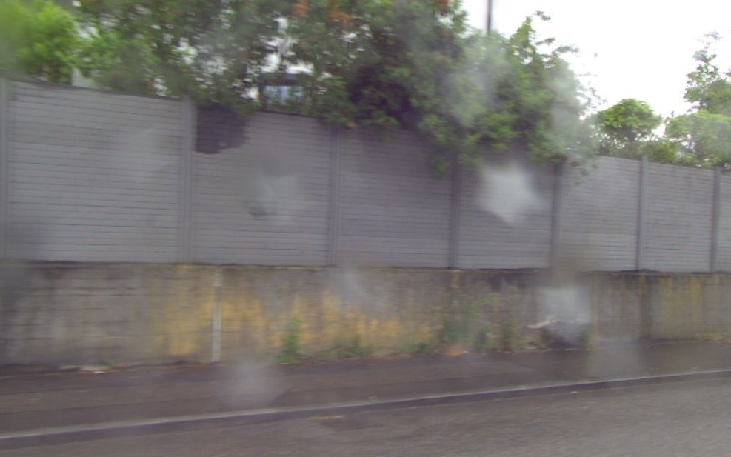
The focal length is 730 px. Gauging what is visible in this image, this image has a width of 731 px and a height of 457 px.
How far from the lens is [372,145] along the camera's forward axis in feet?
31.2

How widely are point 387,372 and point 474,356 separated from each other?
1799mm

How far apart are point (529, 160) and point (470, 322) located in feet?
7.51

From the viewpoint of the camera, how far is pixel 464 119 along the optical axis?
9102mm

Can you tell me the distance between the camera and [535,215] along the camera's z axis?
11.0 metres

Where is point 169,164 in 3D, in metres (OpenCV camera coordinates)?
(-2.21, -0.70, 8.16)

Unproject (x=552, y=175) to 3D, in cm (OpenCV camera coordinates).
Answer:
(281, -76, 1113)

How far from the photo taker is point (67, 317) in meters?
7.45

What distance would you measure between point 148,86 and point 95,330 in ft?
9.21

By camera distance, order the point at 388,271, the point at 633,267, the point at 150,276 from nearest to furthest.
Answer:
1. the point at 150,276
2. the point at 388,271
3. the point at 633,267

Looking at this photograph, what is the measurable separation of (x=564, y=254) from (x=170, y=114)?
6342 mm

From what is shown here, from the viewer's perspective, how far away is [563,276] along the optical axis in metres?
11.1

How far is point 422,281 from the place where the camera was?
32.2 ft

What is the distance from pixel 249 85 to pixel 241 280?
2.49 m

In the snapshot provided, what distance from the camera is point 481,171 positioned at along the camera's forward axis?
34.2 feet

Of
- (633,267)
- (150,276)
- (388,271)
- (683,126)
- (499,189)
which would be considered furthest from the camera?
(683,126)

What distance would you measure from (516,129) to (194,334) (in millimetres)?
5295

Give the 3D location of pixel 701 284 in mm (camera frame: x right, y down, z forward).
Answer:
(5845, 948, 12835)

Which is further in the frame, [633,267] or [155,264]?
[633,267]

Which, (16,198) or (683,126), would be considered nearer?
(16,198)

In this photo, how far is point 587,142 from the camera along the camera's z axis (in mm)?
10571

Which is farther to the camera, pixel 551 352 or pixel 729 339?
pixel 729 339

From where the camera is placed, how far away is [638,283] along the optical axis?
12.0 meters
